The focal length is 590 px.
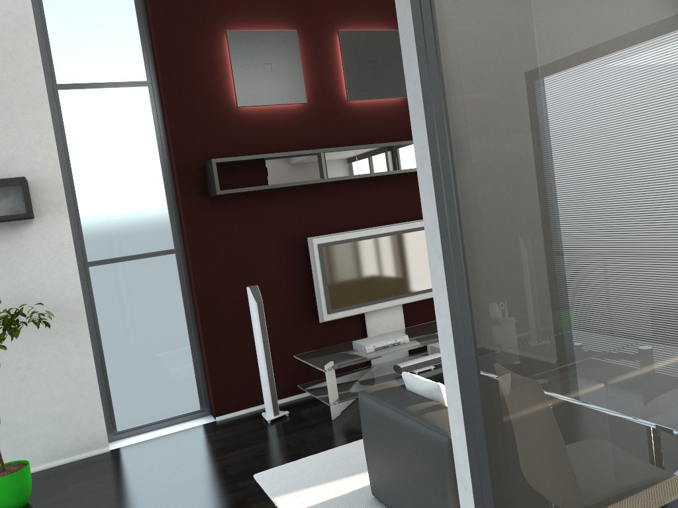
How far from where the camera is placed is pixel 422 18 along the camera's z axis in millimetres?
1043

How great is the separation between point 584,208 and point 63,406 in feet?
16.0

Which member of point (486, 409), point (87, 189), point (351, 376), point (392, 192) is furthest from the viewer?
point (392, 192)

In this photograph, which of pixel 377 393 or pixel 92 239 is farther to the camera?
pixel 92 239

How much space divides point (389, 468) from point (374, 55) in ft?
13.5

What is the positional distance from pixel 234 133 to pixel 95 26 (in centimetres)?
144

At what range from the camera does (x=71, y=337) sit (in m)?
4.76

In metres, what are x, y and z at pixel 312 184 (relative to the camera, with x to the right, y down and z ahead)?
(-0.25, -0.64, 5.40)

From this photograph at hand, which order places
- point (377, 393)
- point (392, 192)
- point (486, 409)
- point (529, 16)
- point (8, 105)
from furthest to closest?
point (392, 192)
point (8, 105)
point (377, 393)
point (486, 409)
point (529, 16)

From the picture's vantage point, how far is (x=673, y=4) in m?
0.64

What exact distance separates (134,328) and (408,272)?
2625mm

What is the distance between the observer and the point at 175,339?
5.31 meters

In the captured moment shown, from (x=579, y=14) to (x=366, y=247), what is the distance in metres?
4.90

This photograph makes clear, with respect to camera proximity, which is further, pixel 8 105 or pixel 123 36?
pixel 123 36

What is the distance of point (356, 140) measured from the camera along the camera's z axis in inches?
229

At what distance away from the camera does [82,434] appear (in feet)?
15.7

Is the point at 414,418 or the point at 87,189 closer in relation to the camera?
the point at 414,418

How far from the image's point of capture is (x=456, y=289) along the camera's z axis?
108 cm

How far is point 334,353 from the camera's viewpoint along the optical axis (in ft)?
17.5

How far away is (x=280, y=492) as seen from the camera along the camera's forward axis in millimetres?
3697

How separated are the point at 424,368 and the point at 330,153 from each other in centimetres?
215

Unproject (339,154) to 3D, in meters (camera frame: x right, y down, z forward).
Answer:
(0.01, -0.92, 5.41)

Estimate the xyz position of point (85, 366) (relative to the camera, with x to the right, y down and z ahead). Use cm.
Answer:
(-207, 92, 480)
